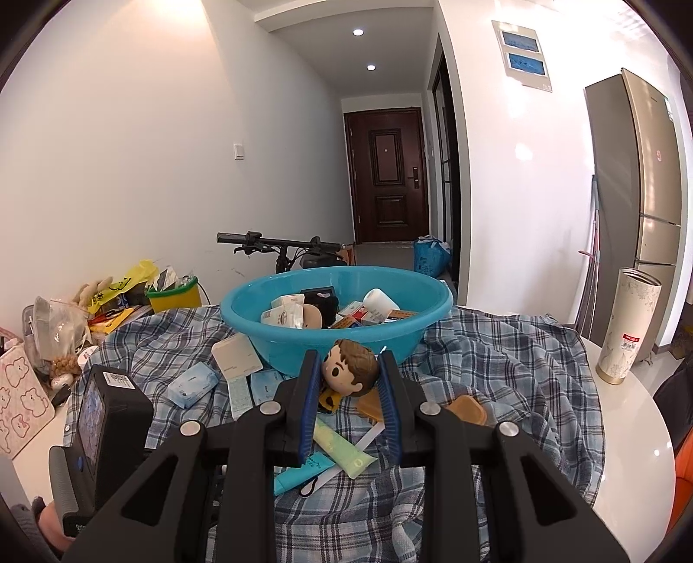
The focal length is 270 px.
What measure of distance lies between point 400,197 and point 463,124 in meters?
2.787

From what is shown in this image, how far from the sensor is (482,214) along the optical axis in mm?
1368

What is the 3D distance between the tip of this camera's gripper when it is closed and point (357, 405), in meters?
0.209

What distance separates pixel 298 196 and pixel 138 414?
224.1 centimetres

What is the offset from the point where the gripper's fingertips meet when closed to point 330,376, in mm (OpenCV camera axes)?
(-7, 0, -21)

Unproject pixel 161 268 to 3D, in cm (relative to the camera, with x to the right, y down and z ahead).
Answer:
(-71.2, -8.0, 85.4)

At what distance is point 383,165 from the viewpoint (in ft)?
12.568

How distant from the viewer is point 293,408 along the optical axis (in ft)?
0.249

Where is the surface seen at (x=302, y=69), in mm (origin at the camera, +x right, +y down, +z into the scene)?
(-428, -2211, 1984)

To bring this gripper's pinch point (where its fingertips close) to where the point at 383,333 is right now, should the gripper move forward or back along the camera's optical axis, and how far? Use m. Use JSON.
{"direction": "forward", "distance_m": 0.125}

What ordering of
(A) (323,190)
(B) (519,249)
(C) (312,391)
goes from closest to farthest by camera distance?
1. (C) (312,391)
2. (B) (519,249)
3. (A) (323,190)

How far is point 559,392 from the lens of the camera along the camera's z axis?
0.247m

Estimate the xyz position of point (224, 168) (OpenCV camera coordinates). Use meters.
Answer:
(-0.631, -0.630, 1.187)

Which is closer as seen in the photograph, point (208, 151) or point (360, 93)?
point (208, 151)

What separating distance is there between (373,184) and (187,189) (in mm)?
3467

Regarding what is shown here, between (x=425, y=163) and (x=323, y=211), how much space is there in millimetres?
2016

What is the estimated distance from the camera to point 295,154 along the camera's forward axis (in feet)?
6.683

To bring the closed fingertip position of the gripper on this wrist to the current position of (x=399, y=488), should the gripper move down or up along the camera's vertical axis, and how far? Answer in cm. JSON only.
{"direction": "down", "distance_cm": 14.7}

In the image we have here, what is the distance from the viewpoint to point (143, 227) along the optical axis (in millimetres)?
748

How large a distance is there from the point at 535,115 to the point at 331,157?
247.6cm

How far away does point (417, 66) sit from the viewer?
2223mm

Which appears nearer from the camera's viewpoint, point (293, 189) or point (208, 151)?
point (208, 151)

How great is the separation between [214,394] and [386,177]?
412.8 centimetres

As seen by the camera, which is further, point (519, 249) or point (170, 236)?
point (519, 249)

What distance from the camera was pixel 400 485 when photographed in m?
0.192

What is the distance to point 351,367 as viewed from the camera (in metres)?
0.107

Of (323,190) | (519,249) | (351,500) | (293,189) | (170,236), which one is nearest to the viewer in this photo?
(351,500)
